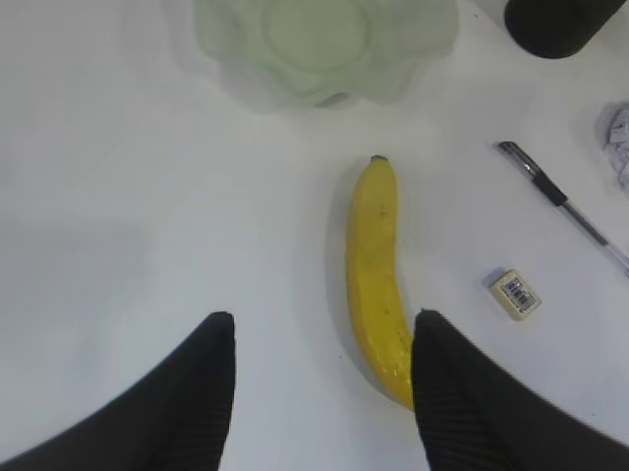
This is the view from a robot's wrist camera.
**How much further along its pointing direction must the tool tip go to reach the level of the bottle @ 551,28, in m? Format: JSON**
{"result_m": 0.335}

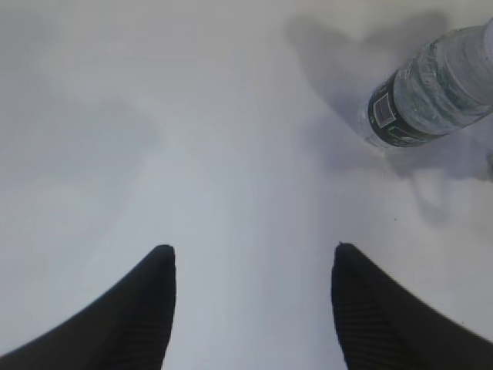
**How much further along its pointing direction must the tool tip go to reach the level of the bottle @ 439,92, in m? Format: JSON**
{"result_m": 0.128}

